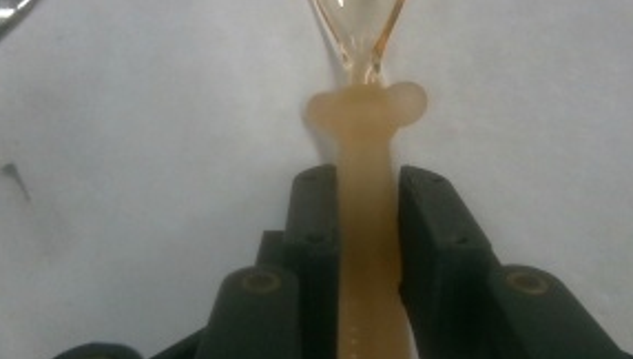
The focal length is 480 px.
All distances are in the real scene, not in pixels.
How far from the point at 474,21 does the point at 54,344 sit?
0.400 ft

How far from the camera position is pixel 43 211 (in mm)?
109

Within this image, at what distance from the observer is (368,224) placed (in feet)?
0.281

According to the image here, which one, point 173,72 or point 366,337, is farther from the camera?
point 173,72

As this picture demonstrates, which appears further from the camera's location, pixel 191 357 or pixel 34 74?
pixel 34 74

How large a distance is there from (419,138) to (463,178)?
14 mm

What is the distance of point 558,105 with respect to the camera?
0.113 meters

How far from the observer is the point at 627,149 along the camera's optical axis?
11.4 cm

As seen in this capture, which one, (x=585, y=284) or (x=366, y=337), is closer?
(x=366, y=337)

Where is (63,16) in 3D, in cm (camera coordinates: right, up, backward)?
(-5.7, 3.6, -10.8)

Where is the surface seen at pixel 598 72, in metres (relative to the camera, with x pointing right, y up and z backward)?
(0.068, 0.026, -0.114)

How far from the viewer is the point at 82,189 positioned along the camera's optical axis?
0.109 m

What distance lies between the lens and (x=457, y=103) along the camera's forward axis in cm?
11.2

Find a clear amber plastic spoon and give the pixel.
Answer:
(366, 116)

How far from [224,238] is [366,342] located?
0.143ft

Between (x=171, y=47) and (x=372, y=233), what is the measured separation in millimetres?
63

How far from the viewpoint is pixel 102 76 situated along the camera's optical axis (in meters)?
0.109

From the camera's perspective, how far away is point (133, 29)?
0.108 metres
